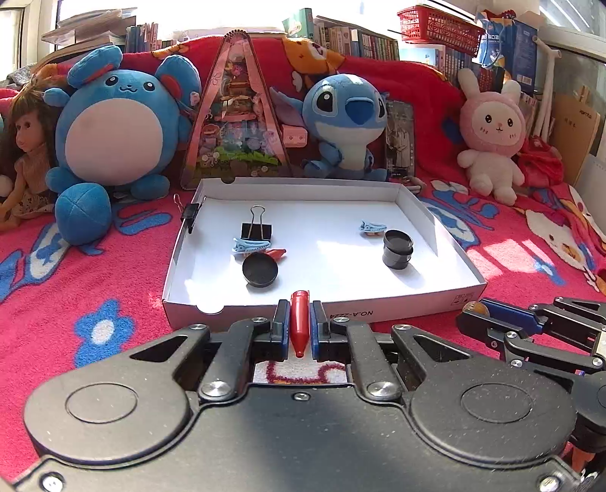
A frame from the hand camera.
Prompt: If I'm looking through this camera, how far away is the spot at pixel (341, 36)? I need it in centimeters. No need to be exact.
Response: 48 cm

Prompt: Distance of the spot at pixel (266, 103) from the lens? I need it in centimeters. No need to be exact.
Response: 37 cm

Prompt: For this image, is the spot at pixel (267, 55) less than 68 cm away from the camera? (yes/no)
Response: Yes

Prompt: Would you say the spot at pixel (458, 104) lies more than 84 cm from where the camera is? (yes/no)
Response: No

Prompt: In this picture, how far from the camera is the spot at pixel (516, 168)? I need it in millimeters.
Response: 493 mm

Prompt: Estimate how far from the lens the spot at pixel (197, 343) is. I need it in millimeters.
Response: 81 mm

